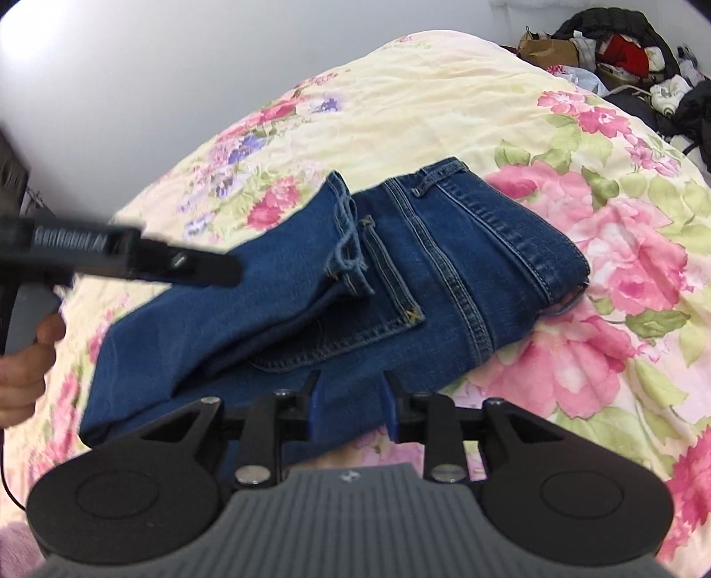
Prompt: Which one is more distant from the lens: the spot at pixel (156,232) or the floral bedspread at (622,249)?
Response: spot at pixel (156,232)

Prompt: What's the z-distance of the spot at pixel (631,370) from the camera, in cm? Number only.
Response: 14.8

Prompt: Find the depth of the spot at pixel (616,432). Answer in cm. Number only.
Response: 13.4

Prompt: what depth is the spot at pixel (388,198) at
Answer in cm. Number only.
Response: 28.3

